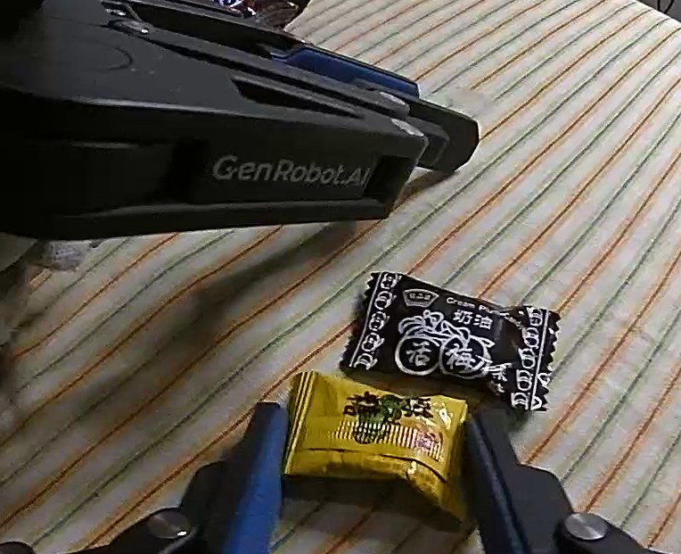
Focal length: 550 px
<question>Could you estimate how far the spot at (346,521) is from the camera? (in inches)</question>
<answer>I'd estimate 4.4 in.</answer>
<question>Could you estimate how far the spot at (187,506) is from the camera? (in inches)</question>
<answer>I'd estimate 3.3 in.</answer>
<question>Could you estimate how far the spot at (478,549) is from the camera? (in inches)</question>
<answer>I'd estimate 4.2 in.</answer>
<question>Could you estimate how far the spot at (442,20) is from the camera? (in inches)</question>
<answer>I'd estimate 8.6 in.</answer>
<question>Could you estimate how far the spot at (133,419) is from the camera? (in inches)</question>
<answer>I'd estimate 5.0 in.</answer>
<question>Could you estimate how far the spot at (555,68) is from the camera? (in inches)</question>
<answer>I'd estimate 7.8 in.</answer>
